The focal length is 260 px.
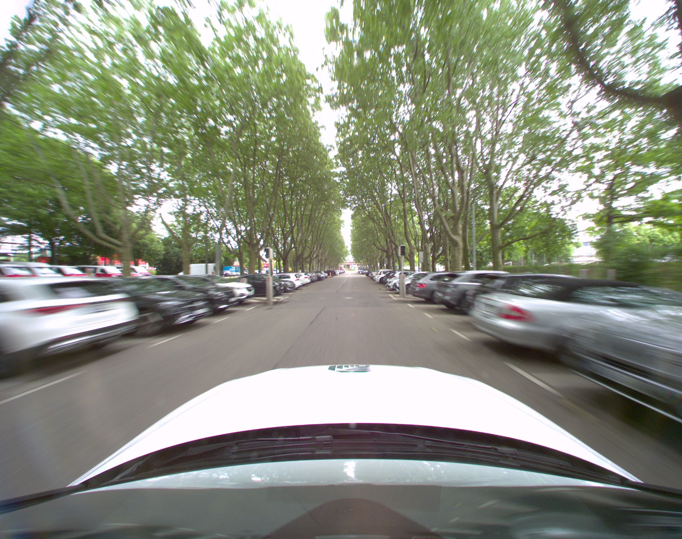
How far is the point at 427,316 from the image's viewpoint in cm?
823

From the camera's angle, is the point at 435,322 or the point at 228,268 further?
the point at 228,268

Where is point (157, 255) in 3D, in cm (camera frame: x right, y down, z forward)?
(-3444, -224, 4671)

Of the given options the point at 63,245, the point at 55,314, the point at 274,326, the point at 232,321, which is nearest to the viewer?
the point at 55,314

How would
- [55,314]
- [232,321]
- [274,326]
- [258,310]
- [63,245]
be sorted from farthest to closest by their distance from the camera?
[63,245], [258,310], [232,321], [274,326], [55,314]

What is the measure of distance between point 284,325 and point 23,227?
4532 cm

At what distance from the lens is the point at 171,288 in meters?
8.06

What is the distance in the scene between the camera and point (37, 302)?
424 centimetres

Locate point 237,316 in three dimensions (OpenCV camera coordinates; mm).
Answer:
(-3838, 1693, 9056)

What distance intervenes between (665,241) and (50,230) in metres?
108

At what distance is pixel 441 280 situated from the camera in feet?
31.6

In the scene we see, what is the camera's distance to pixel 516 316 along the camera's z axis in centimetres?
423

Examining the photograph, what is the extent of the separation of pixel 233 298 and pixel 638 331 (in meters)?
10.7

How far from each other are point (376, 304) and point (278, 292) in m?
8.05

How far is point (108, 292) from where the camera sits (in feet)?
16.7

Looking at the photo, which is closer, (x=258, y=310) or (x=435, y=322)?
(x=435, y=322)

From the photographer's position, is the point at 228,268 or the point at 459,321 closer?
the point at 459,321

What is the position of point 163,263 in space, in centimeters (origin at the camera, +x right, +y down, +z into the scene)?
(-3703, -86, 5178)

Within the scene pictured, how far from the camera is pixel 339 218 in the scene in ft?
206

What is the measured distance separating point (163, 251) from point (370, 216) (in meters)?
42.3

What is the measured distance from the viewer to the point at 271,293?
1468cm

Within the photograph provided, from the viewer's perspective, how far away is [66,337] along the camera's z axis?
14.1 feet

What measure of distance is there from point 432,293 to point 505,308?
727 cm
